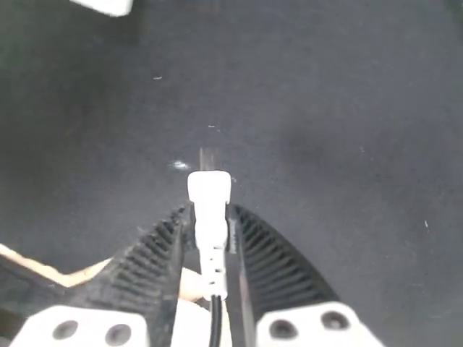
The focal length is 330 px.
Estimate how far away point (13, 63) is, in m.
0.170
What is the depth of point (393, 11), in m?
0.162
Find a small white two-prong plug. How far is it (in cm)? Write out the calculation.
Location: (210, 191)
Edges: (209, 170), (209, 298)
Apparent size = 298 - 170 = 128 px
Real size ≈ 5.0 cm
Depth = focal length * real size / apparent size = 330 * 5.0 / 128 = 12.9 cm
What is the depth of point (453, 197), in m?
0.199
